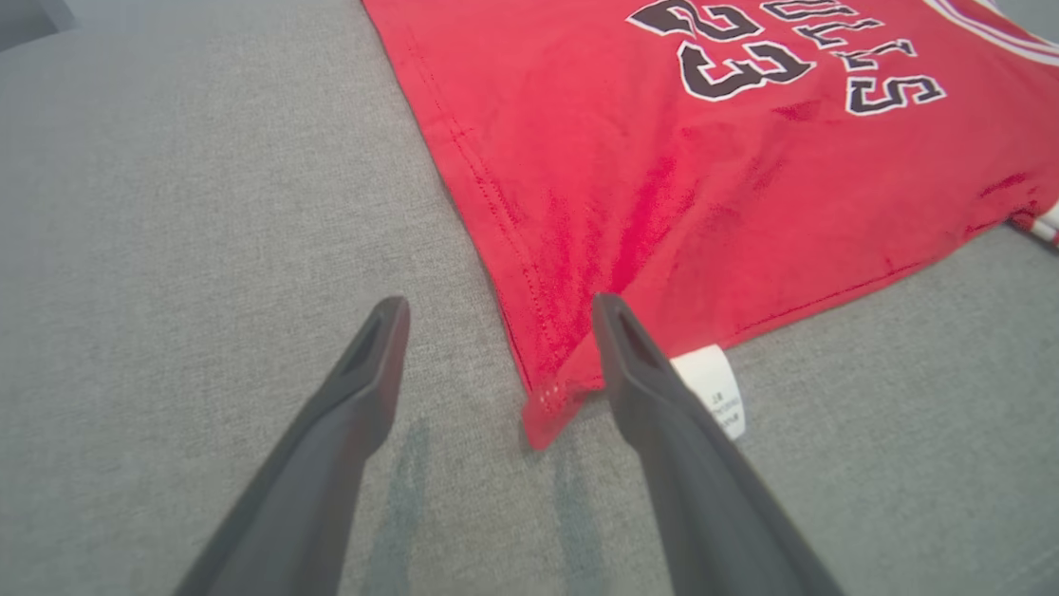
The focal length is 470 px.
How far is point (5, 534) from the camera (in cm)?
13.3
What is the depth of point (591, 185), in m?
0.20
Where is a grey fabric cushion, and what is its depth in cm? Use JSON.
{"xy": [174, 195], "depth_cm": 20.3}
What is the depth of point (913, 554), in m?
0.15
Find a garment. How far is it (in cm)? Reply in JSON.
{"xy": [739, 110], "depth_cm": 22.2}
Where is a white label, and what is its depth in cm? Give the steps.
Location: (701, 366)
Edge pixels: (692, 351), (744, 429)
Apparent size = sqrt((744 - 692)**2 + (429 - 351)**2) = 94 px
True size ~ 3.2 cm
Depth = focal length * true size / apparent size = 470 * 3.2 / 94 = 16.0 cm
